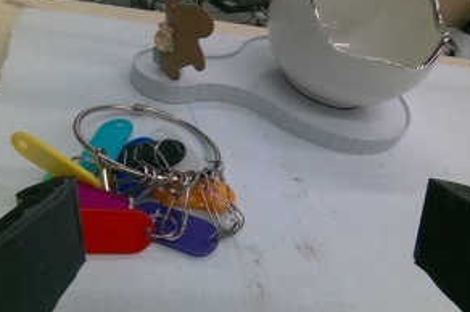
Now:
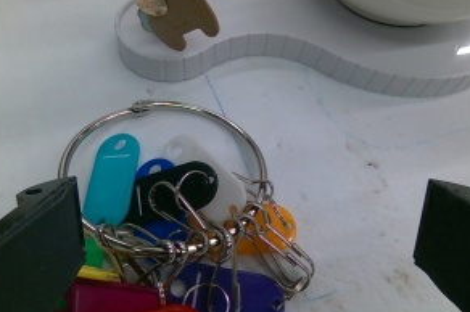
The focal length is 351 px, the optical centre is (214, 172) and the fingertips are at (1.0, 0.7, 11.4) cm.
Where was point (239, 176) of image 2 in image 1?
[201, 156]
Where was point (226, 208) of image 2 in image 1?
[188, 170]
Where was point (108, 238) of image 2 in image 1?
[103, 157]
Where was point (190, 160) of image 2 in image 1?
[169, 137]
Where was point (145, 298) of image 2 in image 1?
[119, 202]
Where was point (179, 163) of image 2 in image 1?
[161, 139]
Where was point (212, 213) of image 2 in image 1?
[178, 169]
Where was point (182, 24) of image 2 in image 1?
[181, 61]
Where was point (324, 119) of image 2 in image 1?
[268, 147]
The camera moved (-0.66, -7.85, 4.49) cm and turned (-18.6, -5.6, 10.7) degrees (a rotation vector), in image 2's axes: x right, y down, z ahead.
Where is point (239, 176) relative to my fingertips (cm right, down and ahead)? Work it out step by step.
Same point in image 1: (201, 156)
Lens distortion: small
Without the rotation = (201, 156) rotated by (18.6, 5.6, -10.7) degrees = (222, 36)
Disparity in y = 36 − 176 = -140 px
Pixels from centre = 36 − 172 = -136 px
Depth = (focal length × move down − pixels from centre × move ahead) ÷ disparity = (351 × (-7.85) − (-136) × 4.49) ÷ (-140) = (-2755.35 − (-610.64)) ÷ (-140) = -2144.71 ÷ (-140) = 15.3 cm
Right of the camera = (x − centre x) × depth ÷ focal length = (239 − 214) × 15.3 ÷ 351 = 1.1 cm
Down from the camera = (y − centre y) × depth ÷ focal length = (176 − 172) × 15.3 ÷ 351 = 0.2 cm
From the fingertips = (right, down, depth) − fingertips = (1.1, 0.2, 15.3) − (1.0, 0.7, 11.4) = (0.1, -0.5, 3.9) cm
Is that point where the fingertips would close? no
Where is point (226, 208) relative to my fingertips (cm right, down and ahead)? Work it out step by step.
Same point in image 1: (188, 170)
Lens distortion: small
Without the rotation = (188, 170) rotated by (18.6, 5.6, -10.7) degrees = (211, 54)
Disparity in y = 54 − 208 = -154 px
Pixels from centre = 54 − 172 = -118 px
Depth = (focal length × move down − pixels from centre × move ahead) ÷ disparity = (351 × (-7.85) − (-118) × 4.49) ÷ (-154) = (-2755.35 − (-529.82)) ÷ (-154) = -2225.53 ÷ (-154) = 14.5 cm
Right of the camera = (x − centre x) × depth ÷ focal length = (226 − 214) × 14.5 ÷ 351 = 0.5 cm
Down from the camera = (y − centre y) × depth ÷ focal length = (208 − 172) × 14.5 ÷ 351 = 1.5 cm
From the fingertips = (right, down, depth) − fingertips = (0.5, 1.5, 14.5) − (1.0, 0.7, 11.4) = (-0.5, 0.8, 3.1) cm
Is that point where the fingertips would close? no
